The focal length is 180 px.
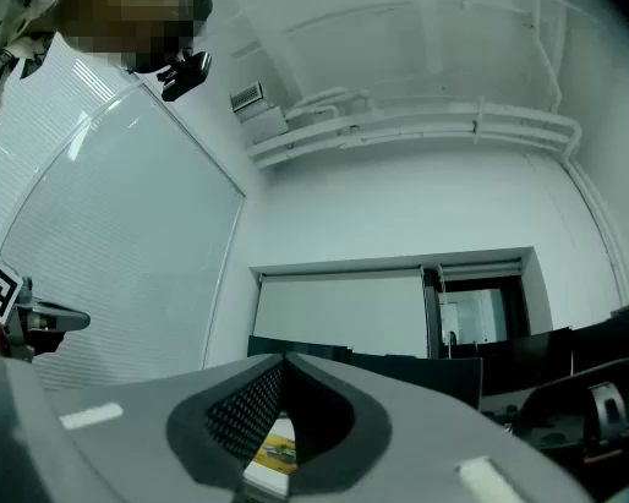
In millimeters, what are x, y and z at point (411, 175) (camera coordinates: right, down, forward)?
(807, -624, 1431)

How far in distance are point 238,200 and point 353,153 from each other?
1.21 metres

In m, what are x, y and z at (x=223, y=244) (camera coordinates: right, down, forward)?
(-0.664, -0.062, 1.255)

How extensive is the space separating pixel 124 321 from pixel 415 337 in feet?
5.21

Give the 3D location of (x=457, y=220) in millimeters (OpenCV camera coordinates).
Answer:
(979, -219, 1142)

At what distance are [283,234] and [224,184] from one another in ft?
2.05

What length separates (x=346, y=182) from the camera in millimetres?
1598

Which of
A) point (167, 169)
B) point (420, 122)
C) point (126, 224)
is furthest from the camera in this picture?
point (420, 122)

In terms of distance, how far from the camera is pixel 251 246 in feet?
5.07

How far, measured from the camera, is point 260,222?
66.42 inches

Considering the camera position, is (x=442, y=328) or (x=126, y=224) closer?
(x=126, y=224)

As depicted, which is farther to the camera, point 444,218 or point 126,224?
point 444,218

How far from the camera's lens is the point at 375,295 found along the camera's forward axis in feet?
4.04

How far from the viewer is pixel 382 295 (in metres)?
1.22

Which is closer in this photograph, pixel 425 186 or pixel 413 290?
pixel 413 290

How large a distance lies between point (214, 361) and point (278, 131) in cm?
200.6

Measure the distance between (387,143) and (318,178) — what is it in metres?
0.78

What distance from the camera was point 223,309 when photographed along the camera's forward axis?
1145 millimetres

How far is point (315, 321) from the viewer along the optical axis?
1.26 meters

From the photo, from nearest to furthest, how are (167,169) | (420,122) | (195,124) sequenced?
(167,169)
(195,124)
(420,122)

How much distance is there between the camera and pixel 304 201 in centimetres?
164.4

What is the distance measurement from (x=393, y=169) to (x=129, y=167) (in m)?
1.84

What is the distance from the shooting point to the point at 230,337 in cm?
117.2
